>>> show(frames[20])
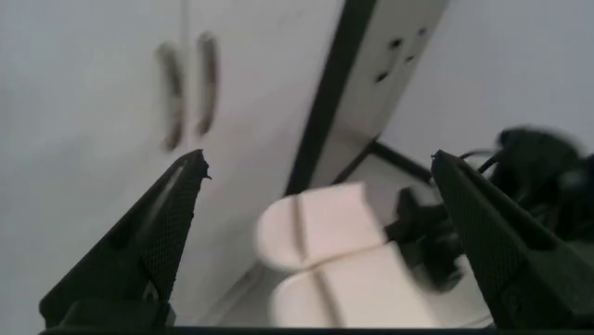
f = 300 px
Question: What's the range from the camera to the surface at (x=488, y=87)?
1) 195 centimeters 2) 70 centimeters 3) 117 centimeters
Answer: 3

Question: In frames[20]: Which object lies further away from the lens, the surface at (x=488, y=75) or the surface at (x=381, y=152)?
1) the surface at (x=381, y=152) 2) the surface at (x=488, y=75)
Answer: 1

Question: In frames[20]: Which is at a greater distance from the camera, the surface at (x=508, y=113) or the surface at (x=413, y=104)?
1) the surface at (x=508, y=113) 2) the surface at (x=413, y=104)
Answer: 2

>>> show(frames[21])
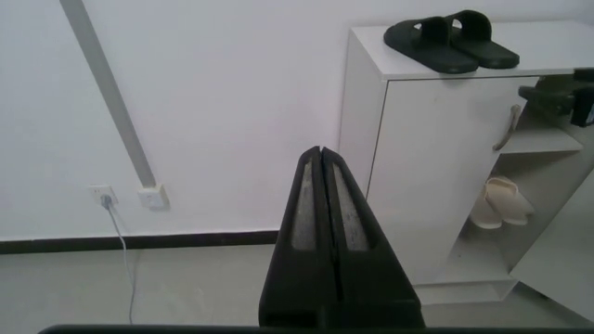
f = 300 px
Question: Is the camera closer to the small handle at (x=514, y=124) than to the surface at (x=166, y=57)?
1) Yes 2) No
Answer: 1

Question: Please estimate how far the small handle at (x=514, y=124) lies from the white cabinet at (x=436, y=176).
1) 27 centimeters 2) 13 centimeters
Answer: 2

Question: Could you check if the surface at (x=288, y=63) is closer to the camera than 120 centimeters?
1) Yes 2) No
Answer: 1

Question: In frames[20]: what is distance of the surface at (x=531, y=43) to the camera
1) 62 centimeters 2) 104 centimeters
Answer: 2

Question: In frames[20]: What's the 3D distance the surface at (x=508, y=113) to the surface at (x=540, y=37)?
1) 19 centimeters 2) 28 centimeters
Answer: 2

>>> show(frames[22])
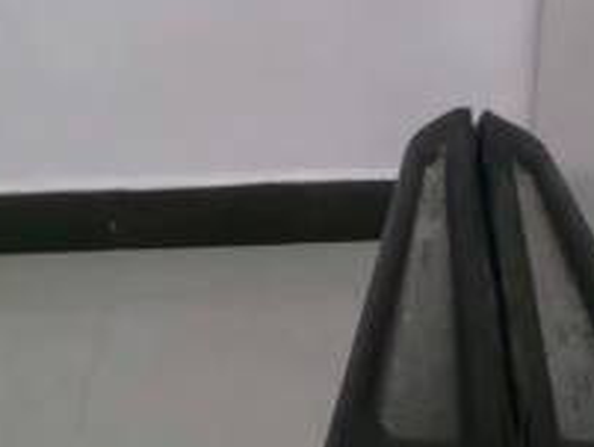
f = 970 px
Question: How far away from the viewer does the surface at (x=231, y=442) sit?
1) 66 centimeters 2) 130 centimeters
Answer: 1

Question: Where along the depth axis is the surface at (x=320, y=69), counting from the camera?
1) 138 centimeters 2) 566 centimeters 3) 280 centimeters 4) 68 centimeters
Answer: 4

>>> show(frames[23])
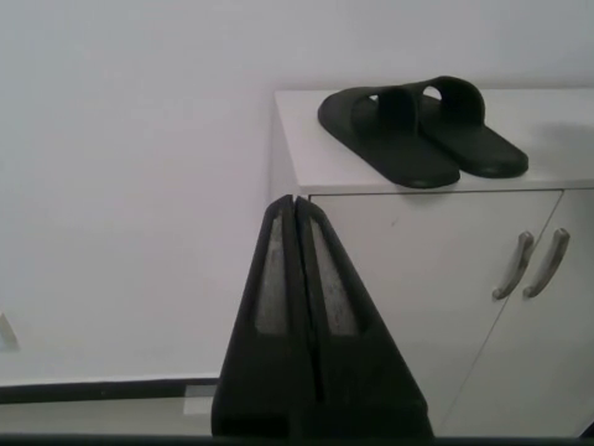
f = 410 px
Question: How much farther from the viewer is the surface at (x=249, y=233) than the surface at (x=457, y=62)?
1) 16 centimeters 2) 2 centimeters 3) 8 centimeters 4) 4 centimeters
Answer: 3

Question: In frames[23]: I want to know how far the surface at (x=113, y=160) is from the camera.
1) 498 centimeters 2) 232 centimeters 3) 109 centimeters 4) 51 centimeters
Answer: 4

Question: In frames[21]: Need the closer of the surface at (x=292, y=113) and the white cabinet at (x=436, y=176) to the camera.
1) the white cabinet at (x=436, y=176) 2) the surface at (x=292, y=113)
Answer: 1

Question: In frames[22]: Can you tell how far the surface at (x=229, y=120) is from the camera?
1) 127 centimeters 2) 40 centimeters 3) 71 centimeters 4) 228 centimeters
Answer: 3

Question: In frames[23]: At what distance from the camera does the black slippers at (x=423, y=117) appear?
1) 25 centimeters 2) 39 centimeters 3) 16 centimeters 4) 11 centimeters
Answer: 2

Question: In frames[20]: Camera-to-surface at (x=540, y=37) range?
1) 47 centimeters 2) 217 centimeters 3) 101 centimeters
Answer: 3

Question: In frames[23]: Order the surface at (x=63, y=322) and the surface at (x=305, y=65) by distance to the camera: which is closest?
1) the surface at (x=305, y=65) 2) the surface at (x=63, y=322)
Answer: 1

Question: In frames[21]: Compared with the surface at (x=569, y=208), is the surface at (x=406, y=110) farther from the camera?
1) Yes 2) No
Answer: 2

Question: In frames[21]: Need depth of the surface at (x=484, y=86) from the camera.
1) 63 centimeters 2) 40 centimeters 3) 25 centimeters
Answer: 2

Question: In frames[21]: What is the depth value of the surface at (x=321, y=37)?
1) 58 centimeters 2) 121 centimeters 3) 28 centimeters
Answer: 1

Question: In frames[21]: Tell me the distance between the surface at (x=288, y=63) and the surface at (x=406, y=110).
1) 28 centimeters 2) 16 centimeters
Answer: 1

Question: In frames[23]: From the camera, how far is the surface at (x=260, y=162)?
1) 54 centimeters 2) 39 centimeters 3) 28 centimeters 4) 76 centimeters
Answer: 1

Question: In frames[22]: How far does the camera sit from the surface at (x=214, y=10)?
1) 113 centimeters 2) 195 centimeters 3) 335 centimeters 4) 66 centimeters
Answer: 4

